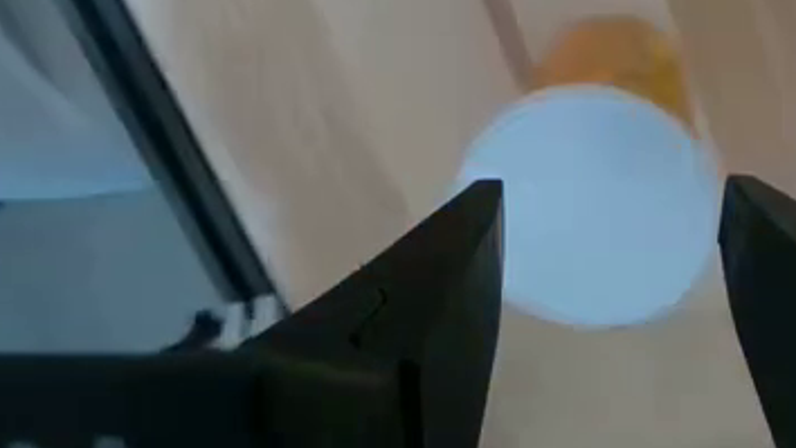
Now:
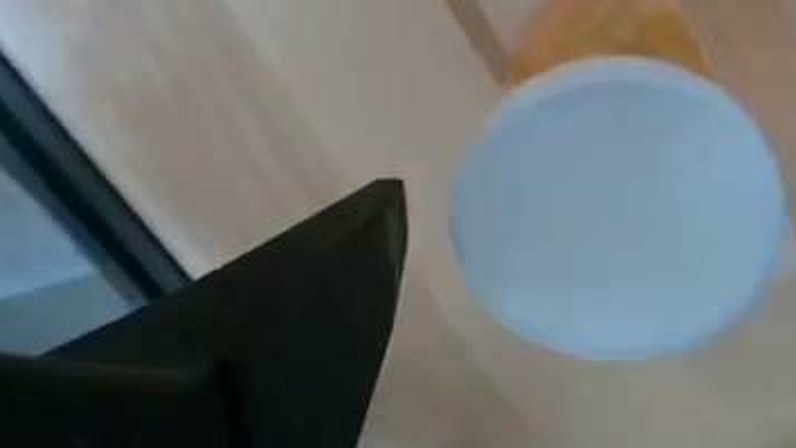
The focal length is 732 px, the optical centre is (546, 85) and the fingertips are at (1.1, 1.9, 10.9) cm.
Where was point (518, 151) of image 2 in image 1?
[516, 148]
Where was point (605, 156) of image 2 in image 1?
[583, 163]
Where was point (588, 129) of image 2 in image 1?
[572, 140]
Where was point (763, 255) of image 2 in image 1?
[693, 269]
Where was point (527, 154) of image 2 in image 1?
[522, 151]
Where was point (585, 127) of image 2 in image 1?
[571, 138]
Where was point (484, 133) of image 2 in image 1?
[495, 129]
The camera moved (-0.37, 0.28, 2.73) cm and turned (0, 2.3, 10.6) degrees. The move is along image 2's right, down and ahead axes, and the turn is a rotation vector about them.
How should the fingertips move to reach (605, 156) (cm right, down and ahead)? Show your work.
In image 1: (583, 163)
Lens distortion: small
With the camera's turn undone = (583, 163) rotated by (0, -2.3, -10.6) degrees = (567, 157)
Shift in x = 567 - 605 = -38 px
Pixels from centre = 567 - 546 = 21 px
Depth = (focal length * move right - pixels from centre * move ahead) / shift = (732 * (-0.37) - 21 * 2.73) / (-38) = (-270.84 - 57.33) / (-38) = -328.17 / (-38) = 8.6 cm
Right of the camera = (x - centre x) * depth / focal length = (605 - 546) * 8.6 / 732 = 0.7 cm
Down from the camera = (y - centre y) * depth / focal length = (156 - 85) * 8.6 / 732 = 0.8 cm
From the fingertips = (right, down, depth) - fingertips = (0.7, 0.8, 8.6) - (1.1, 1.9, 10.9) = (-0.4, -1.1, -2.3) cm
Would the fingertips close on that exact spot? maybe
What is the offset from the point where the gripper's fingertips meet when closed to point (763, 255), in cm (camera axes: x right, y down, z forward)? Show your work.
In image 1: (693, 269)
Lens distortion: small
With the camera's turn undone = (693, 269) rotated by (0, -2.3, -10.6) degrees = (694, 240)
Shift in x = 694 - 763 = -69 px
Pixels from centre = 694 - 546 = 148 px
Depth = (focal length * move right - pixels from centre * move ahead) / shift = (732 * (-0.37) - 148 * 2.73) / (-69) = (-270.84 - 404.04) / (-69) = -674.88 / (-69) = 9.8 cm
Right of the camera = (x - centre x) * depth / focal length = (763 - 546) * 9.8 / 732 = 2.9 cm
Down from the camera = (y - centre y) * depth / focal length = (255 - 85) * 9.8 / 732 = 2.3 cm
From the fingertips = (right, down, depth) - fingertips = (2.9, 2.3, 9.8) - (1.1, 1.9, 10.9) = (1.8, 0.4, -1.1) cm
Would the fingertips close on that exact spot? yes
